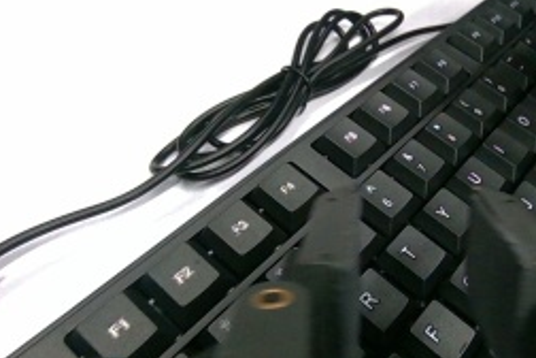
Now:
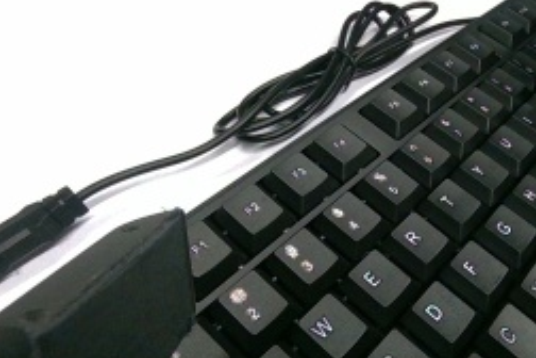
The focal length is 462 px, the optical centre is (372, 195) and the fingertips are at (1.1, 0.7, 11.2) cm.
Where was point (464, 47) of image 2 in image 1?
[431, 65]
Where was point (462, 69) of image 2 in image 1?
[428, 90]
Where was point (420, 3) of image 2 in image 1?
[385, 9]
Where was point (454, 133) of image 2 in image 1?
[417, 168]
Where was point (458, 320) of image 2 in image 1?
out of view
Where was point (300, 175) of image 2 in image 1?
[241, 230]
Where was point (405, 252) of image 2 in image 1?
[359, 319]
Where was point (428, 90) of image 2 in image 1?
[389, 118]
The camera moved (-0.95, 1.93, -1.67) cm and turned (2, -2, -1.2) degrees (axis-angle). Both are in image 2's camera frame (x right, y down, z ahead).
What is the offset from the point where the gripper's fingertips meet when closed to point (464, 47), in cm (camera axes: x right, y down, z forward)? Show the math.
Same point in image 1: (431, 65)
Lens distortion: small
Corrected for the turn = (431, 65) rotated by (-2, 2, 1.2) degrees = (449, 83)
Shift in y = 83 - 47 = 36 px
Pixels from centre = 83 - 195 = -112 px
Depth = (focal length × move down - pixels from centre × move ahead) / shift = (462 × 1.93 - (-112) × (-1.67)) / 36 = (891.66 - 187.04) / 36 = 704.62 / 36 = 19.6 cm
Right of the camera = (x - centre x) × depth / focal length = (464 - 372) × 19.6 / 462 = 3.9 cm
Down from the camera = (y - centre y) × depth / focal length = (47 - 195) × 19.6 / 462 = -6.3 cm
From the fingertips = (right, down, depth) - fingertips = (3.9, -6.3, 19.6) - (1.1, 0.7, 11.2) = (2.8, -7.0, 8.4) cm
Between the fingers? no
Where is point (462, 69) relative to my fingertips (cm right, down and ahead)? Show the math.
Same point in image 1: (428, 90)
Lens distortion: small
Corrected for the turn = (428, 90) rotated by (-2, 2, 1.2) degrees = (446, 108)
Shift in y = 108 - 69 = 39 px
Pixels from centre = 108 - 195 = -87 px
Depth = (focal length × move down - pixels from centre × move ahead) / shift = (462 × 1.93 - (-87) × (-1.67)) / 39 = (891.66 - 145.29) / 39 = 746.37 / 39 = 19.1 cm
Right of the camera = (x - centre x) × depth / focal length = (462 - 372) × 19.1 / 462 = 3.7 cm
Down from the camera = (y - centre y) × depth / focal length = (69 - 195) × 19.1 / 462 = -5.2 cm
From the fingertips = (right, down, depth) - fingertips = (3.7, -5.2, 19.1) - (1.1, 0.7, 11.2) = (2.6, -5.9, 7.9) cm
Between the fingers? no
